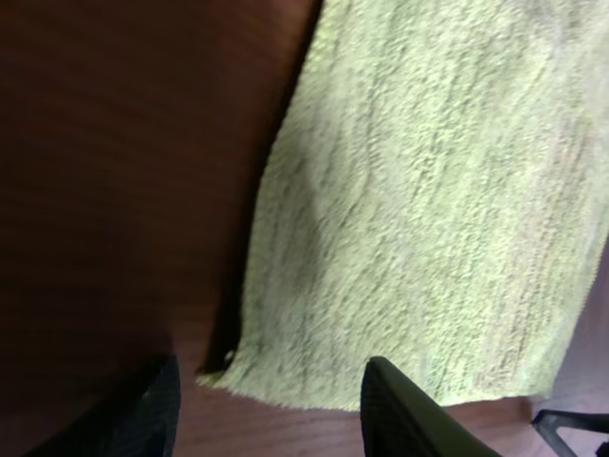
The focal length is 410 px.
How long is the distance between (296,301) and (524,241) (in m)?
0.153

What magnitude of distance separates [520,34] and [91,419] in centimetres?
19.6

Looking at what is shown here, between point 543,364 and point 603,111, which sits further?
point 543,364

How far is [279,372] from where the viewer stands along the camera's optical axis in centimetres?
11.5

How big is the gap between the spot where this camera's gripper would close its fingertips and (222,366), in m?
0.013

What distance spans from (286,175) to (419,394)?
0.057m

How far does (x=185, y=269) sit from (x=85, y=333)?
24 mm

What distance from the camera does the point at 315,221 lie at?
0.114 metres

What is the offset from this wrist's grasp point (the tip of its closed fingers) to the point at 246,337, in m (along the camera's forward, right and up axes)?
(0.009, -0.005, 0.006)

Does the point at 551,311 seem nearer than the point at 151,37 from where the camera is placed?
No

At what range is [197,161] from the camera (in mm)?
87

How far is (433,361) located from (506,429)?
0.139 meters

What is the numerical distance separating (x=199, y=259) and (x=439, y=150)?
97mm

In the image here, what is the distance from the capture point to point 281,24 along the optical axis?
9.4cm

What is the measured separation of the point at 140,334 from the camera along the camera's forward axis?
8.5cm

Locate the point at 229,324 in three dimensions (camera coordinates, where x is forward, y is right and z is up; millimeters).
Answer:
(102, -19, -24)

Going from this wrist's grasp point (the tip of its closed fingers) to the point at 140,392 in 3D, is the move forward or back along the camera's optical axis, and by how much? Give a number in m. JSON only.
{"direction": "back", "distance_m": 0.025}

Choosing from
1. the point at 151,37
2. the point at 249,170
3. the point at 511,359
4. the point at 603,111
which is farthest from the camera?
the point at 603,111

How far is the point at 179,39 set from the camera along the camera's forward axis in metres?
0.079

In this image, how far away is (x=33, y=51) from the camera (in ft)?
0.205

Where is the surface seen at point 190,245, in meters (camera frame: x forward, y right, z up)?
(0.089, -0.025, -0.004)

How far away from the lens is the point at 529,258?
0.745 ft

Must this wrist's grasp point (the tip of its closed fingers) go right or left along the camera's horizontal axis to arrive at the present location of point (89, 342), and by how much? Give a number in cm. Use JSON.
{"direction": "left", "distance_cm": 3.3}

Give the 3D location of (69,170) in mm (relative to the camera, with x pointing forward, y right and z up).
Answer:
(70, -42, 10)

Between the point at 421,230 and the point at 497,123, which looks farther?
the point at 497,123

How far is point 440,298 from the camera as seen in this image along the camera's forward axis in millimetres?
170

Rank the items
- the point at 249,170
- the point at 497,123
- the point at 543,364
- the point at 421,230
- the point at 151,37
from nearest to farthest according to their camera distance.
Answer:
1. the point at 151,37
2. the point at 249,170
3. the point at 421,230
4. the point at 497,123
5. the point at 543,364
